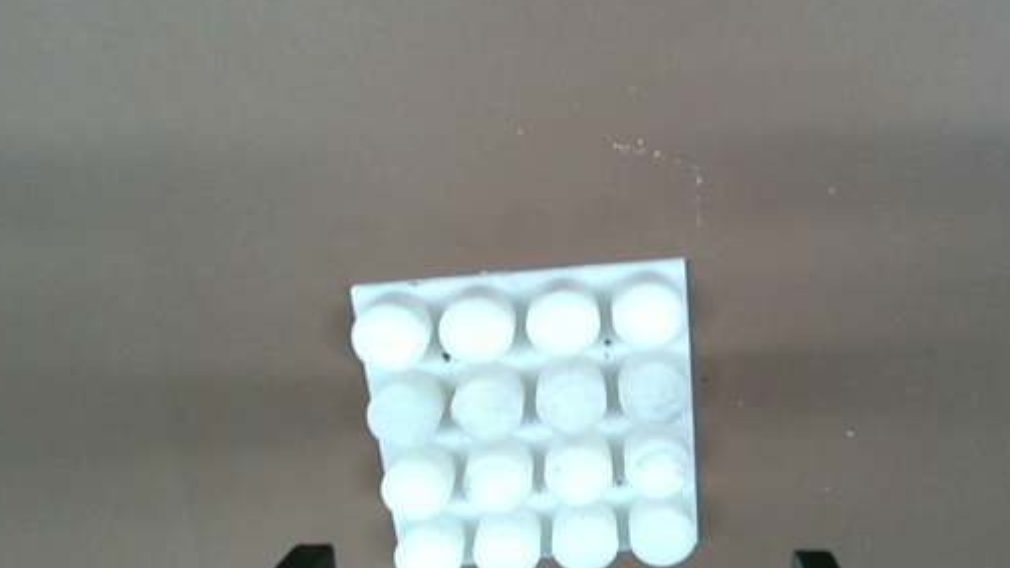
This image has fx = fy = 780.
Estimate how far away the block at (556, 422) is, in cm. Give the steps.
Real size ~ 12.1 cm
Edges: (374, 437), (692, 411)
Size in the image = sqrt((692 - 374)**2 + (437 - 411)**2) = 319 px
Distance from the camera = focal length * real size / size in the image = 780 * 12.1 / 319 = 29.6 cm
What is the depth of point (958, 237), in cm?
30.2
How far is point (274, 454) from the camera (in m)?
0.32
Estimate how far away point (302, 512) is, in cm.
32.6
